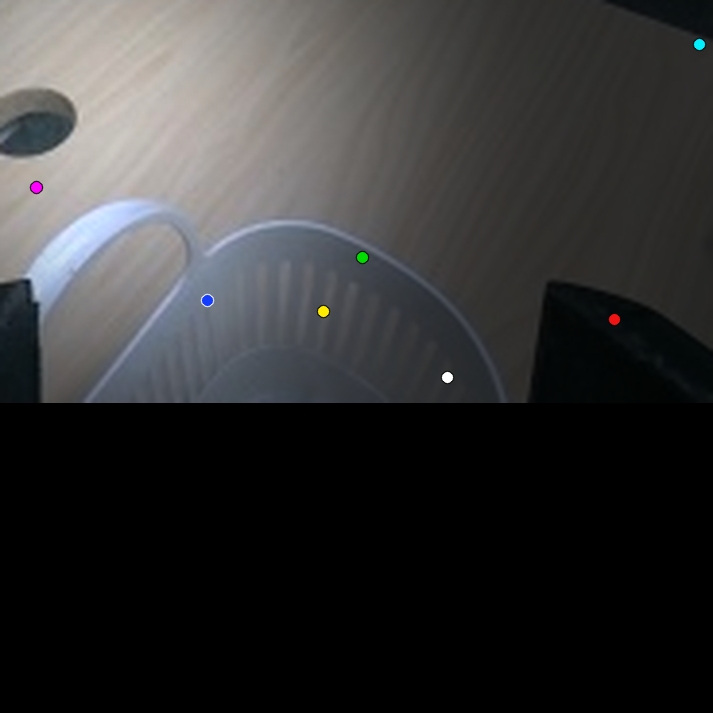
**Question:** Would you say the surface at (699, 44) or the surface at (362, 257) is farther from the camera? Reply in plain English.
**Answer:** The farther one is the surface at (699, 44).

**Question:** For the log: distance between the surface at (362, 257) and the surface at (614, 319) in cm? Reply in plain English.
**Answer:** Estimated: 18 cm.

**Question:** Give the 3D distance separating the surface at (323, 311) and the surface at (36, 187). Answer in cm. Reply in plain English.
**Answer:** It comes to 18 cm.

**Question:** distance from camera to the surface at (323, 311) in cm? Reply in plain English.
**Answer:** Around 30 cm.

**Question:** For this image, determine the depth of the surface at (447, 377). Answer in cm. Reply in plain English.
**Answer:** About 27 cm from the camera.

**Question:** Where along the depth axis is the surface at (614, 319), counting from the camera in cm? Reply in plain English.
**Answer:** Maybe 9 cm.

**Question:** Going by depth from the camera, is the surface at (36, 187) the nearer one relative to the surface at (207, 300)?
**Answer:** No

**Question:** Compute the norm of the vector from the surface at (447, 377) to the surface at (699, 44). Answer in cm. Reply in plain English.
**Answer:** My estimate is 32 cm.

